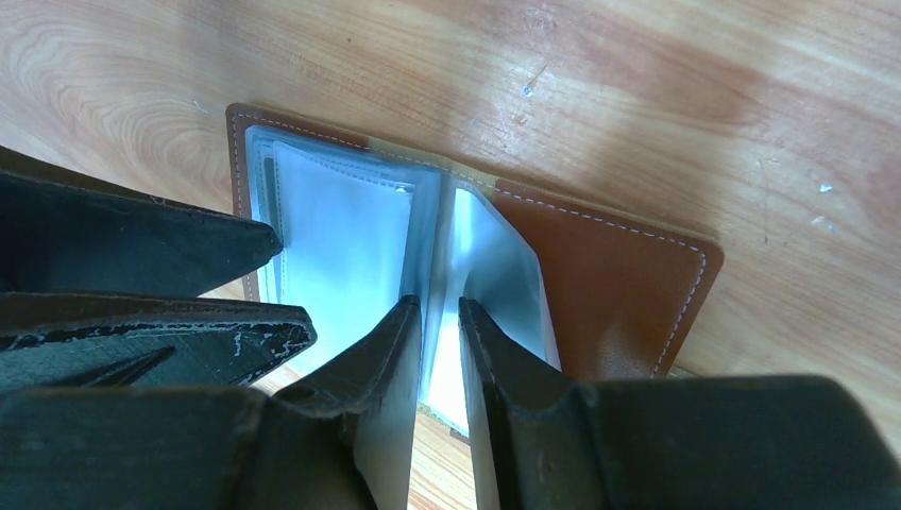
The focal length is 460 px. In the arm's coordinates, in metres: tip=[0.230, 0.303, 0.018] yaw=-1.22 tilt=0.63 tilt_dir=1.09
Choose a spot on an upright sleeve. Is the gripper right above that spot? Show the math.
Upright sleeve: at (430, 250)
Spot straight below the gripper: (428, 307)
Offset right in the picture ~ 0.002 m
Offset up in the picture ~ 0.021 m
Picture right, in the arm's axes = (cos(yaw), sin(yaw)) = (cos(-1.22), sin(-1.22)) = (0.344, -0.939)
Picture up, in the arm's axes = (-sin(yaw), cos(yaw)) = (0.939, 0.344)
Move = offset right * picture right + offset up * picture up = 0.002 * (0.344, -0.939) + 0.021 * (0.939, 0.344) = (0.020, 0.005) m
Target = tip + move = (0.230, 0.303) + (0.020, 0.005) = (0.250, 0.308) m
Distance to move = sqrt(0.020**2 + 0.005**2) = 0.021 m
Lined up (within 0.02 m)? 0.021 >= 0.02, so no
